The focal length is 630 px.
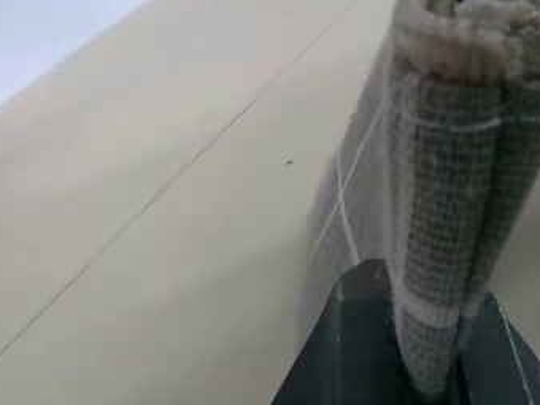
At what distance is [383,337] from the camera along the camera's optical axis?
0.065 m

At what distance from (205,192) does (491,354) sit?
0.980 ft

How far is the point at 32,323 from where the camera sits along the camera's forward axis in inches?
12.65

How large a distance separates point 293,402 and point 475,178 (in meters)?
0.029

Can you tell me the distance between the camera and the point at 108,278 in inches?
12.92

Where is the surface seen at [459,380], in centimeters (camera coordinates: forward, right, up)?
(6.0, 1.9, -1.8)

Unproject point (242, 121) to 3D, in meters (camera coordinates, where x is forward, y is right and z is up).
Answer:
(0.408, -0.018, 0.051)

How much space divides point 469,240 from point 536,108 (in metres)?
0.013

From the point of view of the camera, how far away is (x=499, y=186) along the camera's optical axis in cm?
5.6

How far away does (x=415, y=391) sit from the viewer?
2.44 inches

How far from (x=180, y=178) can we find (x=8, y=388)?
0.488ft

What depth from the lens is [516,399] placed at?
0.058 m

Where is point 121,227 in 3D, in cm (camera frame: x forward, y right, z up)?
(36.5, -8.3, -1.5)

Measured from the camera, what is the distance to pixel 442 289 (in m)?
0.058

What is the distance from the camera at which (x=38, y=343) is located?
12.03 inches

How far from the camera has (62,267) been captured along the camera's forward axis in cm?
35.6
